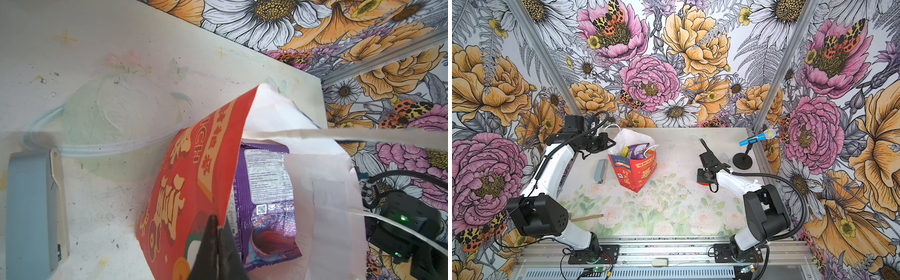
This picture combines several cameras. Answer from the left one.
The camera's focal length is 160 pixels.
### Camera-to-purple packet at (264, 194) range? I need it in inches.
7.4 inches.

### Relative to the gripper, how far over to the left or right is the purple packet at (264, 194)? I need it in inches.
2.2 inches to the right.

